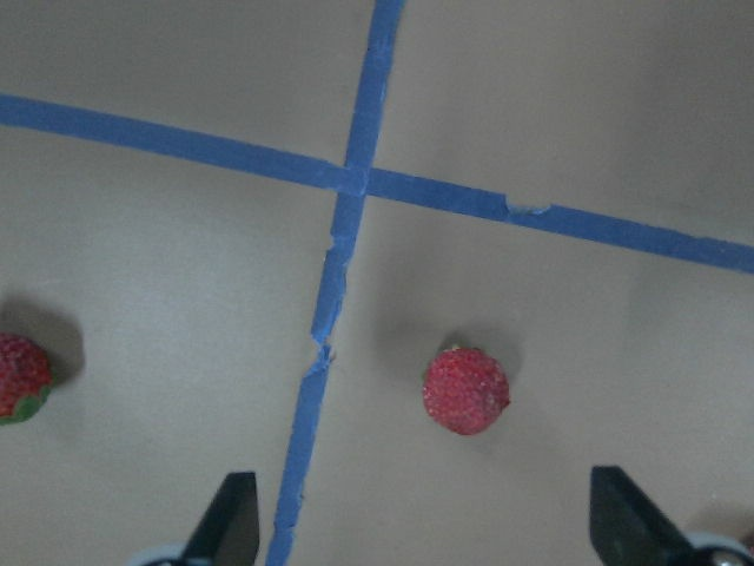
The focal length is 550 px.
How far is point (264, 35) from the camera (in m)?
0.18
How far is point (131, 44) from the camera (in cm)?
17.8
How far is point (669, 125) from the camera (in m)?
0.19
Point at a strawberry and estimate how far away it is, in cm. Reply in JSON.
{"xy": [467, 395], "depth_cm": 18.1}
